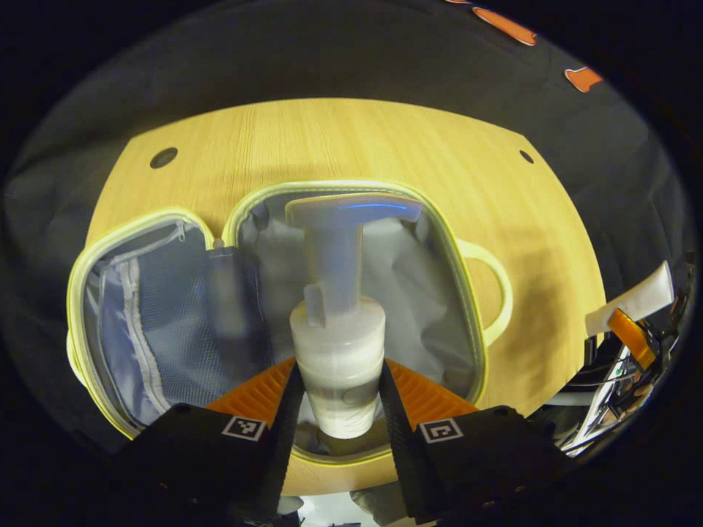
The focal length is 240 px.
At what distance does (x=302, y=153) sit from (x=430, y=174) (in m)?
0.221

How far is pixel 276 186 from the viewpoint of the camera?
0.778 ft

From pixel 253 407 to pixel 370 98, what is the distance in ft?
1.989

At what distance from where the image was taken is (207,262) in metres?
0.195

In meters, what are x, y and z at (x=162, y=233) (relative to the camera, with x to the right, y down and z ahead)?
(-0.230, -0.043, 0.216)

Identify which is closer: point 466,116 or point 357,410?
point 357,410

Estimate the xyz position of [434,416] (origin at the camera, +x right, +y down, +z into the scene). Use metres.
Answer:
(0.036, 0.073, 0.075)

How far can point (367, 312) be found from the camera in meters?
0.100

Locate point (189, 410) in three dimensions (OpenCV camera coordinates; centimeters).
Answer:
(-6.4, 6.7, 5.8)

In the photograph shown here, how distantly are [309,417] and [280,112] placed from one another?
1.800 feet

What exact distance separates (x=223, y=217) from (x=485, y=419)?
1.121 feet

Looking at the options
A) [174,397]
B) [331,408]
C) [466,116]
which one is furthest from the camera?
[466,116]

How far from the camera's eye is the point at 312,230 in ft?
0.272

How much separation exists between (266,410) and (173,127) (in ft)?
1.937

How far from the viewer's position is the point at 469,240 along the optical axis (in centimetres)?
33.2

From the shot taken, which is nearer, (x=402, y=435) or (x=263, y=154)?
(x=402, y=435)

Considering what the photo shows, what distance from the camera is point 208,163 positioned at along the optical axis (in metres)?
0.300

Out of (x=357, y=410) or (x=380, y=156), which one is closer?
(x=357, y=410)

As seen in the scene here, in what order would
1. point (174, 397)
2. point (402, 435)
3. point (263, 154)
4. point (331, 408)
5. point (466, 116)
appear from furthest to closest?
point (466, 116) → point (263, 154) → point (174, 397) → point (331, 408) → point (402, 435)

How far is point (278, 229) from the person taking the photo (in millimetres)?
258

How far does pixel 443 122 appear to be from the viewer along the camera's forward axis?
1.428 ft

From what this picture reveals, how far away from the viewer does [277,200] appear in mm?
243

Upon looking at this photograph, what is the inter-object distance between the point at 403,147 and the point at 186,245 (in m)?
0.392
